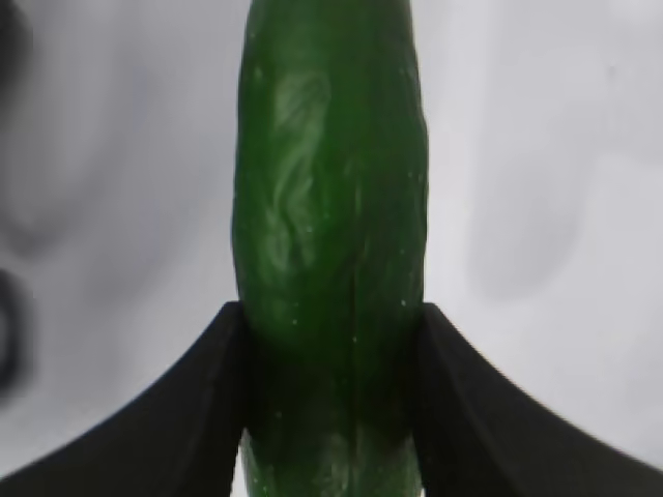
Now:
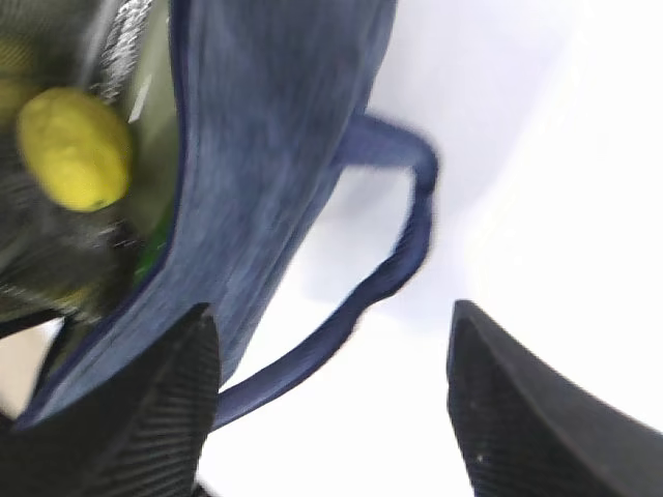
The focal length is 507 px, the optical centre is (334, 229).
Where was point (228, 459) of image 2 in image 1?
out of view
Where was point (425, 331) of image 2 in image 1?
[83, 326]
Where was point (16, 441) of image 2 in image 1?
on the gripper
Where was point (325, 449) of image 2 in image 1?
out of view
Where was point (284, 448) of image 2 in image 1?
out of view
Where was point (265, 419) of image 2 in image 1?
out of view
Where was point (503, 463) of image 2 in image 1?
on the gripper
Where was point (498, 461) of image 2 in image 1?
on the gripper
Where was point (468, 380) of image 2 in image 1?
on the gripper
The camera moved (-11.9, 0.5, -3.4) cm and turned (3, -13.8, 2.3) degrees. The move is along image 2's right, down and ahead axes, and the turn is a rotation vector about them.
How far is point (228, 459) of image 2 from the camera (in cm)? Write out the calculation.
Same point in image 1: out of view, so can't triangulate
Estimated depth ≈ 35.8 cm
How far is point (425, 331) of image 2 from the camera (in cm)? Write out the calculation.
Same point in image 1: (83, 326)
Lens distortion: small
Without the rotation = (83, 326) rotated by (-3, 13.8, -2.3) degrees = (224, 352)
Parallax in x = 224 − 425 = -201 px
Pixels from centre = 224 − 334 = -110 px
Depth = (focal length × move right − pixels from centre × move ahead) ÷ parallax = (507 × (-11.9) − (-110) × (-3.4)) ÷ (-201) = (-6033.3 − 374) ÷ (-201) = -6407.3 ÷ (-201) = 31.9 cm
